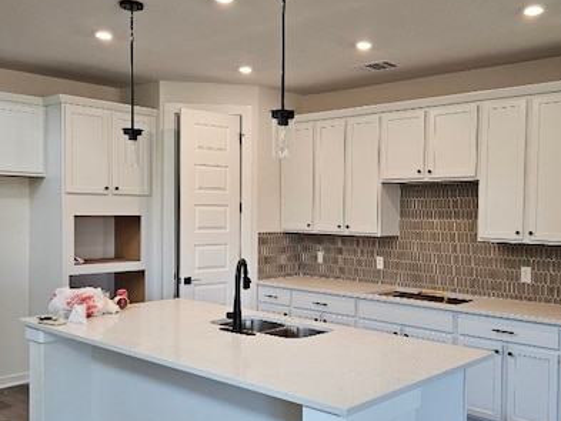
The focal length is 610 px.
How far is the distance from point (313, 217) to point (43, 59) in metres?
2.50

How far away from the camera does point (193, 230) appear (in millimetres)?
5166

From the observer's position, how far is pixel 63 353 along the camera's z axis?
3.58 m

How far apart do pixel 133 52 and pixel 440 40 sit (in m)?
2.16

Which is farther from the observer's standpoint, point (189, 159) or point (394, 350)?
point (189, 159)

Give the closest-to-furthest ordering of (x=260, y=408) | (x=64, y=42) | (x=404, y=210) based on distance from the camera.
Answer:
(x=260, y=408) < (x=64, y=42) < (x=404, y=210)

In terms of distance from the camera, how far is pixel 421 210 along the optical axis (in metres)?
5.01

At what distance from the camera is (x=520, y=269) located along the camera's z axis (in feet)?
14.4

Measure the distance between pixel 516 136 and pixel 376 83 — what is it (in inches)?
64.7

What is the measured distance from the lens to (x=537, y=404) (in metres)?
3.64

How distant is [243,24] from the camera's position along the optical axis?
3.77 meters

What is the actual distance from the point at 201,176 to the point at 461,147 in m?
2.17

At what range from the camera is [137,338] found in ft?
9.94

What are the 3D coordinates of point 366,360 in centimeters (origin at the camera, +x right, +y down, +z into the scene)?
(37, 65, 258)

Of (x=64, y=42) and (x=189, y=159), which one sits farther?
(x=189, y=159)

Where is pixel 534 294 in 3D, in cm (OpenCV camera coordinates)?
(186, 62, 430)

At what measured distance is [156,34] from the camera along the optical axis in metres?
4.05

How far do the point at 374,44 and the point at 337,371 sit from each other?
2.49 metres

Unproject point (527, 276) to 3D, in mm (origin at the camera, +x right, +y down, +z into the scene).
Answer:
(1824, 484, 4340)

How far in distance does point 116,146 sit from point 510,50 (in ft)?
10.4

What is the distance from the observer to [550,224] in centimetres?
389

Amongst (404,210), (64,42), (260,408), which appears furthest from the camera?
(404,210)

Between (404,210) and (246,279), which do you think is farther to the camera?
(404,210)
